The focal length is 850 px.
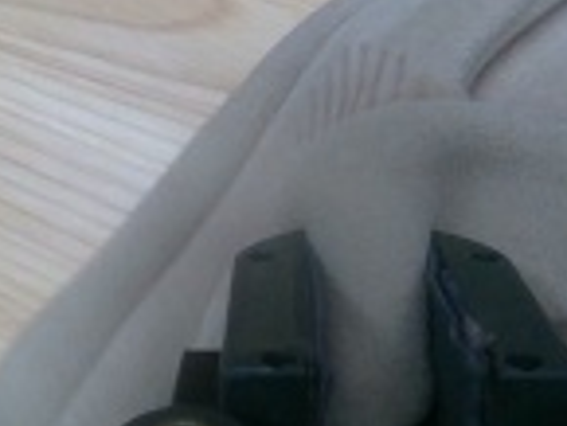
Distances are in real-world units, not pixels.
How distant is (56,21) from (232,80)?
35 mm

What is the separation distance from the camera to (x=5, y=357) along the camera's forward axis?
106 mm

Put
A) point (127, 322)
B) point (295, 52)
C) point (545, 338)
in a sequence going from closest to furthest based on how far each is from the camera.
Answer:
point (545, 338), point (127, 322), point (295, 52)

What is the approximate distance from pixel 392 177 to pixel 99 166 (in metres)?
0.051

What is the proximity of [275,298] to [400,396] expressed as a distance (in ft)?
0.064

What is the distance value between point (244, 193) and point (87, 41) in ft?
0.162

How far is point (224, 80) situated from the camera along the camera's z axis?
14.0 cm

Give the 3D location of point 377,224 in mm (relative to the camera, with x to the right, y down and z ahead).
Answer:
(11, 2, 103)

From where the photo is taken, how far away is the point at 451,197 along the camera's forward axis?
107 millimetres

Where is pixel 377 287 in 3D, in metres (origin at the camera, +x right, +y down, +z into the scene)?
(0.011, 0.009, 0.098)

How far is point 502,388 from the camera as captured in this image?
0.073 m

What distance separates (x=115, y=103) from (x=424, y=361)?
0.072m

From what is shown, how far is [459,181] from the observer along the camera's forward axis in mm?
108

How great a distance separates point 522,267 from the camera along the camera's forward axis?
0.337 feet

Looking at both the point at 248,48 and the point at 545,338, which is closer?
the point at 545,338

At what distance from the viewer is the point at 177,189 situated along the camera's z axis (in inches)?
4.67

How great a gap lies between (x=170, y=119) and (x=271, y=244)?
45 mm

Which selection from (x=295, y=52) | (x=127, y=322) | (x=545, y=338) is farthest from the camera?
(x=295, y=52)

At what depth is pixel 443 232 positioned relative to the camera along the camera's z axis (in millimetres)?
105

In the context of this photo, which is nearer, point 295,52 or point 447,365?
point 447,365

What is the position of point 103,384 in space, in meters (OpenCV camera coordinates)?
(-0.022, 0.021, 0.102)

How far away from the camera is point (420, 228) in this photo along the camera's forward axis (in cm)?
10.3

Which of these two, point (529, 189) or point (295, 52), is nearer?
point (529, 189)
